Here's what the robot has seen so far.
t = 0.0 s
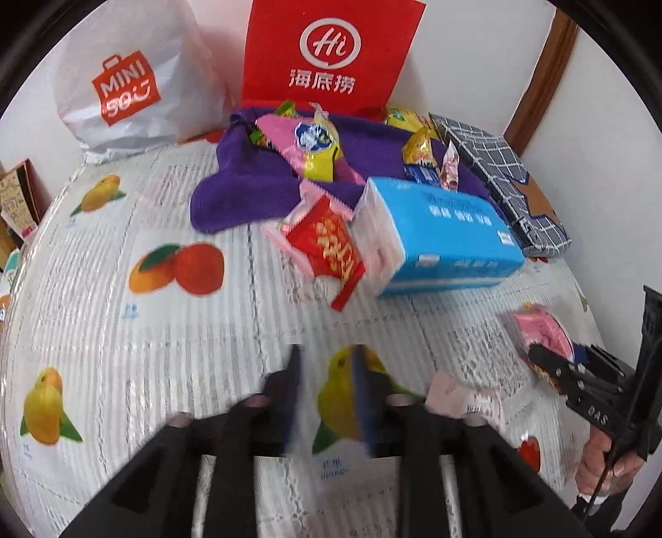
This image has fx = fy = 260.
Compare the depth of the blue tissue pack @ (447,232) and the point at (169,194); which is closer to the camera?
the blue tissue pack @ (447,232)
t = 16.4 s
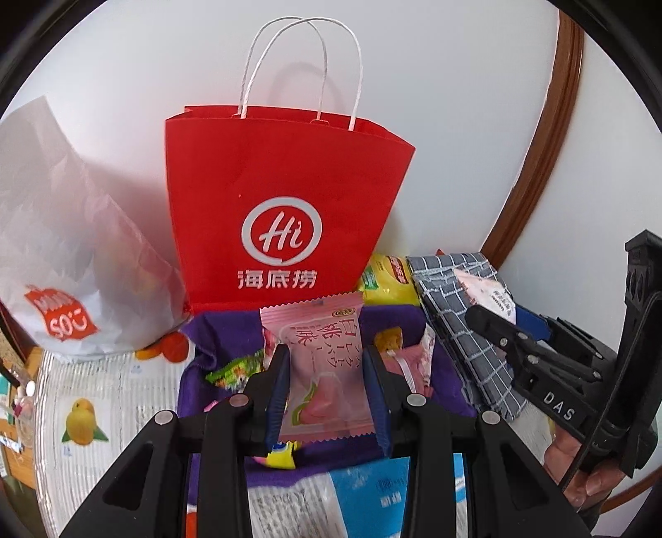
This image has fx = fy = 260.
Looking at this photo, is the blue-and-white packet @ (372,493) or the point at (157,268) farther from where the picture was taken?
the point at (157,268)
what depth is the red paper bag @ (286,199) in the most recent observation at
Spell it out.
twenty-three centimetres
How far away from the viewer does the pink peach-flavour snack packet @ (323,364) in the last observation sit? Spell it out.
eleven centimetres
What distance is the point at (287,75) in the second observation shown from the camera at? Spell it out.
twenty-three centimetres
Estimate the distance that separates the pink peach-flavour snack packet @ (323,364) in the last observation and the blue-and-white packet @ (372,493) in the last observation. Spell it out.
seventeen centimetres
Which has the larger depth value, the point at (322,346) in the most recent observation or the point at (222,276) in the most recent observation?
the point at (222,276) in the most recent observation
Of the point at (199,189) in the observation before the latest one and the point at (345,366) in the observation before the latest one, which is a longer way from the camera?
the point at (199,189) in the observation before the latest one
